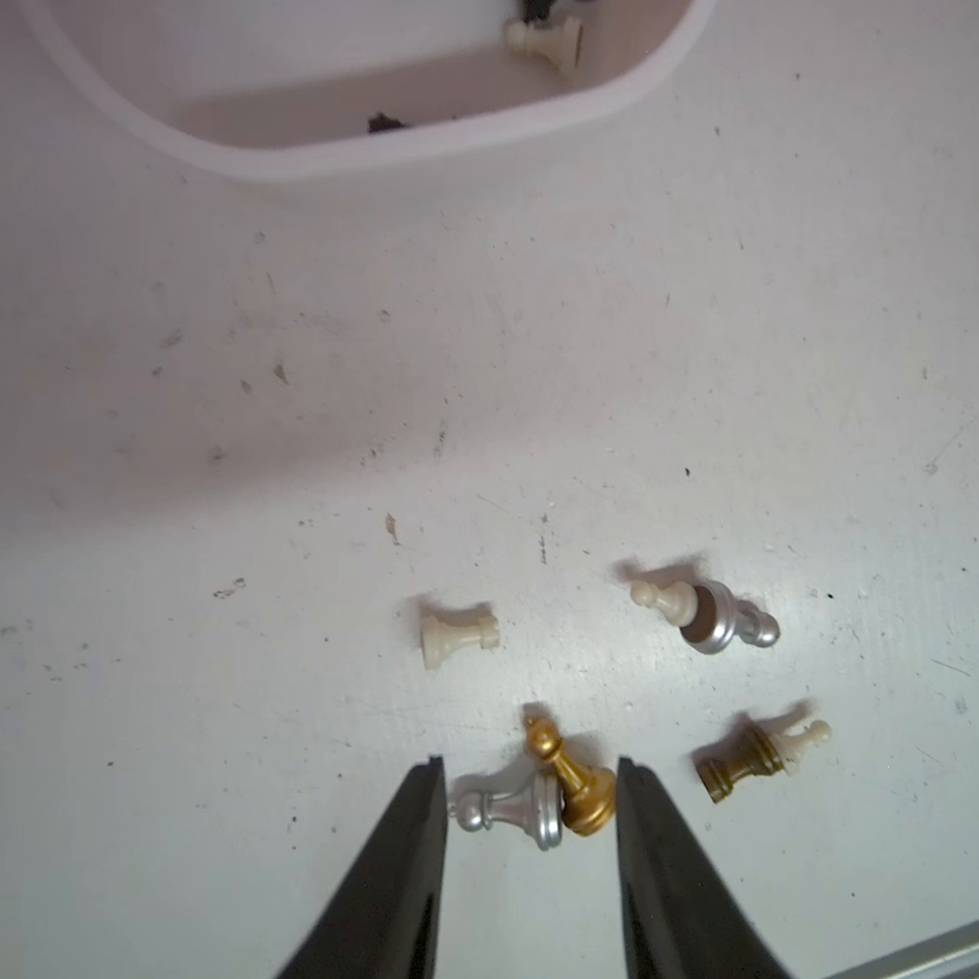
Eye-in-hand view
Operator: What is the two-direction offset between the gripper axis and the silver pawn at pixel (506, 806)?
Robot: The move is 7 millimetres to the left and 107 millimetres down.
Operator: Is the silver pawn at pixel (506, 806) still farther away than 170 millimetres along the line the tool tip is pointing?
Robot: no
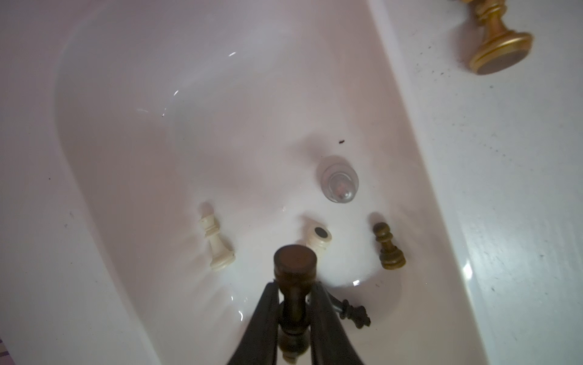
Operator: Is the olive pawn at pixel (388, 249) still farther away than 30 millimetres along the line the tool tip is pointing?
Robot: yes
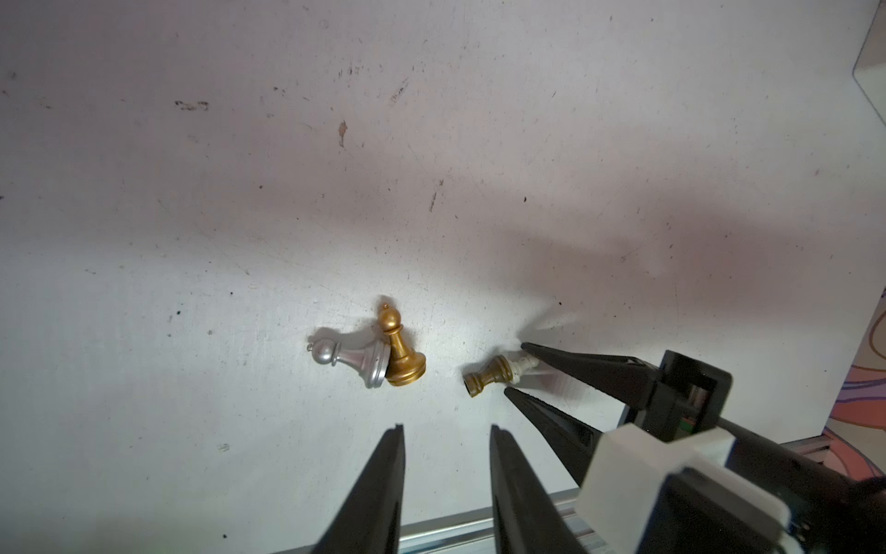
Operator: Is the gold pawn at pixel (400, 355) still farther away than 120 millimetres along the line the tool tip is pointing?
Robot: no
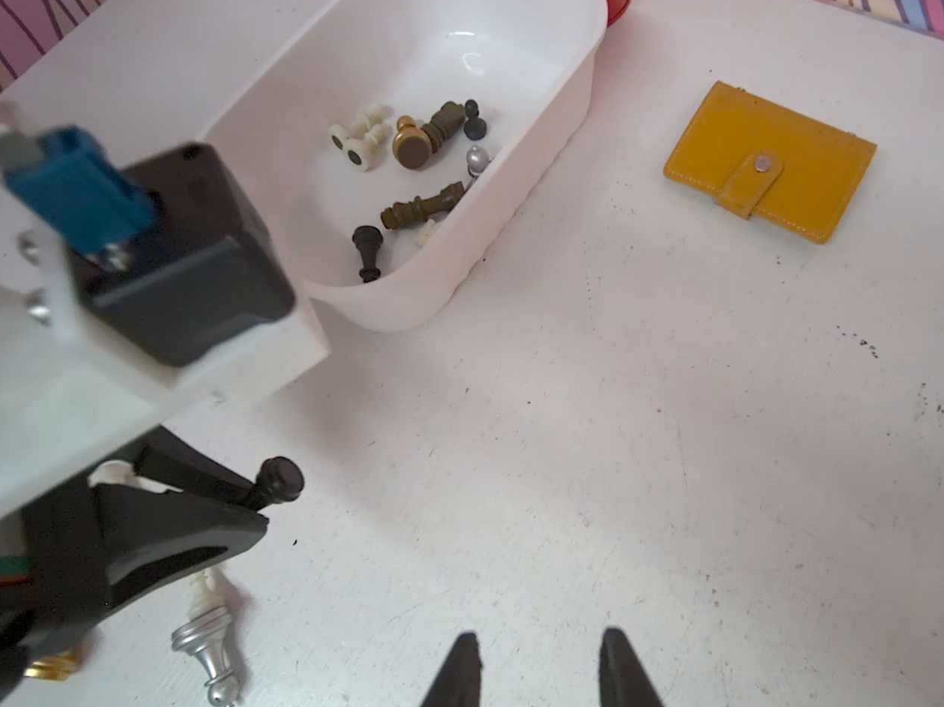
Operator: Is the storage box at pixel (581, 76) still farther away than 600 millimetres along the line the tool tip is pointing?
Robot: no
